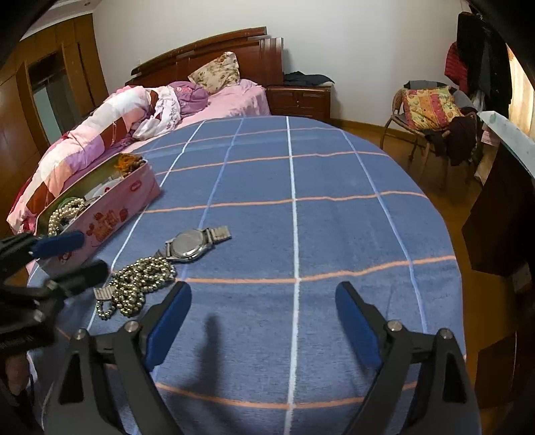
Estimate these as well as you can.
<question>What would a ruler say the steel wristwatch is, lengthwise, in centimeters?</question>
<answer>6.0 cm</answer>
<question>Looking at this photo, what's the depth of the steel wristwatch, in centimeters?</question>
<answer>17.3 cm</answer>
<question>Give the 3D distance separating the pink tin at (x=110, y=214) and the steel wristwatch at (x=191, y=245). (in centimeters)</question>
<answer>12.5 cm</answer>
